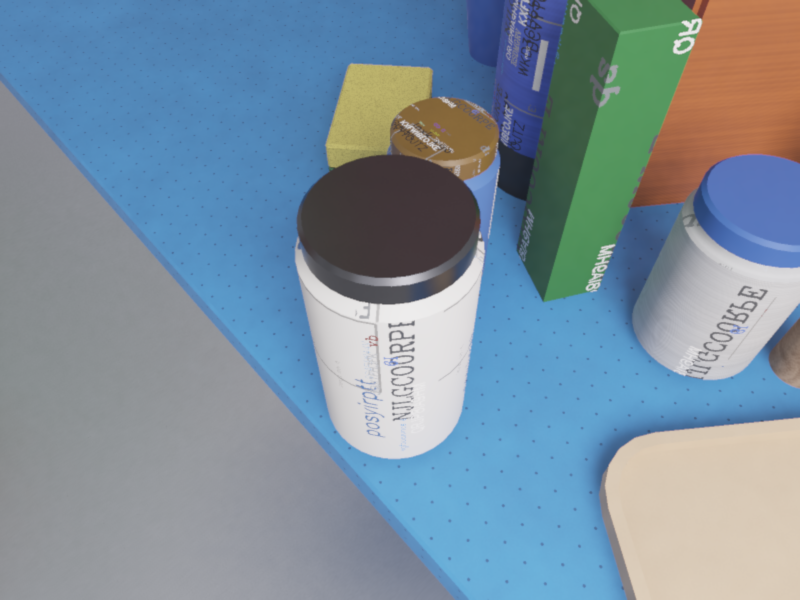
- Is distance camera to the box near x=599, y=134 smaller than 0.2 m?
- no
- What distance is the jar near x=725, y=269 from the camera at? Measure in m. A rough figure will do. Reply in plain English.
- Around 0.29 m.
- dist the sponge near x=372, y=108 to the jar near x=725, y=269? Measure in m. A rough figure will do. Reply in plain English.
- That's roughly 0.29 m.
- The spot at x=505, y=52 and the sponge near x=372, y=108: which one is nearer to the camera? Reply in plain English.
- I'd say the spot at x=505, y=52.
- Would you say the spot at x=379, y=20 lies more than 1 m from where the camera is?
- no
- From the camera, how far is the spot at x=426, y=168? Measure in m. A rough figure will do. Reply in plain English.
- Around 0.25 m.
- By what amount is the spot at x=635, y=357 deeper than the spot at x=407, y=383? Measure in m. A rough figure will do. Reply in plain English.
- That's about 0.11 m.
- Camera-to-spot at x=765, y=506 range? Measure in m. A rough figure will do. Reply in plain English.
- I'd say 0.31 m.
